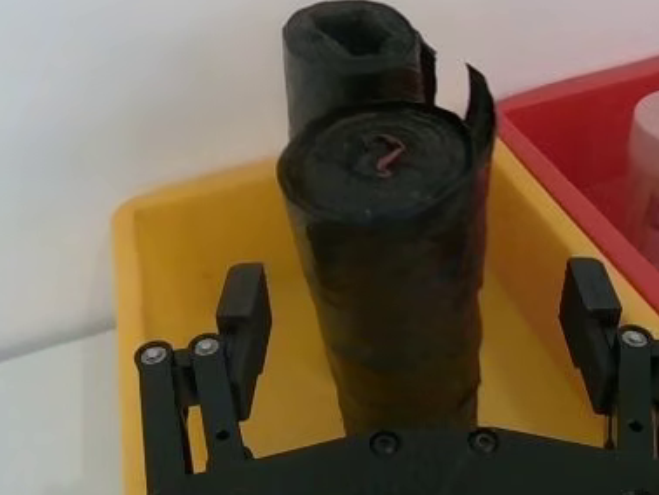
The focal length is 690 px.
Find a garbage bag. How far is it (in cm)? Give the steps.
Pixel: (387, 278)
Edge pixels: (302, 257), (483, 246)
Apparent span = sqrt((483 - 302)^2 + (257 - 246)^2) = 181 px
Physical span: about 4.2 cm
Depth = focal length * physical span / apparent span = 690 * 4.2 / 181 = 16.0 cm
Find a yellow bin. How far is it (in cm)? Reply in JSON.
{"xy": [171, 258], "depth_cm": 31.8}
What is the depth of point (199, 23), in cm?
27.8
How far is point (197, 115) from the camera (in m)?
0.297
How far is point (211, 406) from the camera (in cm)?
14.1
